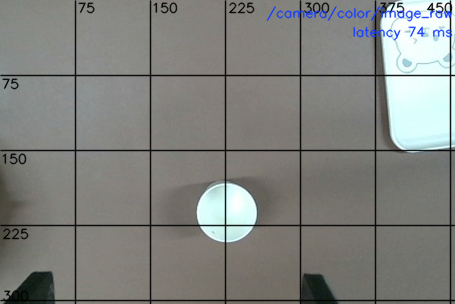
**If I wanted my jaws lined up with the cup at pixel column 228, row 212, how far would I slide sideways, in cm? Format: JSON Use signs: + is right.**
{"right_cm": 4.3}

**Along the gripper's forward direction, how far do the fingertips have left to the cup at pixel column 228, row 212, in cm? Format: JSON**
{"estimate_cm": 41.7}

